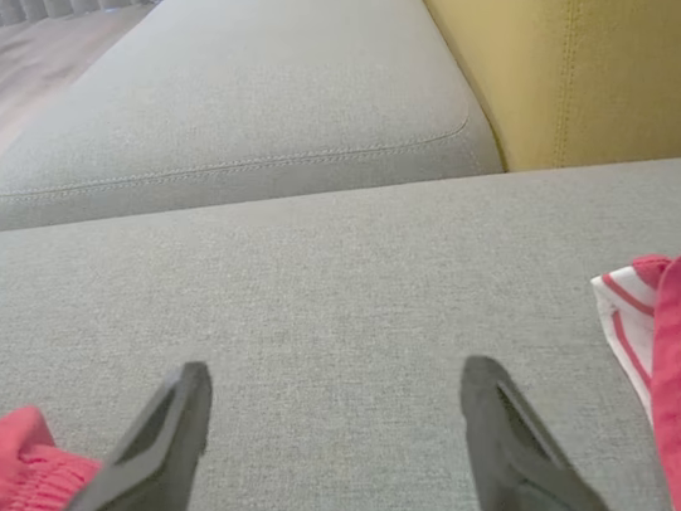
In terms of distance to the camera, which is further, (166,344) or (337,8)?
(337,8)

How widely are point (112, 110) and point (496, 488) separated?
2.336 ft

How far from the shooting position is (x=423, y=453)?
223mm

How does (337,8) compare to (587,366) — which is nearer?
(587,366)

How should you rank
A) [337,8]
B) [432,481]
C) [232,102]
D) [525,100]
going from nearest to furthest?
[432,481]
[525,100]
[232,102]
[337,8]

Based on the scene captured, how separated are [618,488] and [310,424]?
0.11 meters

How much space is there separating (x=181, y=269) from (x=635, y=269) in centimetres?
23.7

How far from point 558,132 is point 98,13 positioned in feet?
11.96

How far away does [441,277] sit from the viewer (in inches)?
12.48

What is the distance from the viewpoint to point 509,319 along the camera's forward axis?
0.923 feet

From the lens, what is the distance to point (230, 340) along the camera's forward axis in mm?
291

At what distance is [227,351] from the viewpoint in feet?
0.93

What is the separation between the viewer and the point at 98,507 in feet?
0.24

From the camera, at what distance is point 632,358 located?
24.9 centimetres

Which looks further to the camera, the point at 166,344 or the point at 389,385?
the point at 166,344

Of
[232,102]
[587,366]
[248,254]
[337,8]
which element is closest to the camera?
[587,366]

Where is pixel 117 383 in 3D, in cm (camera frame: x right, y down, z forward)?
(-10.2, 5.8, 27.5)

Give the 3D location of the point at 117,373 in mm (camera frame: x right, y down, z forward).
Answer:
(-104, 55, 282)

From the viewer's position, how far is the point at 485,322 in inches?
11.09

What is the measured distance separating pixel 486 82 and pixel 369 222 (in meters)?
0.40

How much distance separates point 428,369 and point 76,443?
15.1 cm

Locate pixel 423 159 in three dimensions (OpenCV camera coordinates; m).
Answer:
(0.080, -0.091, 0.613)

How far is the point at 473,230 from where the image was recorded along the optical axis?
360mm
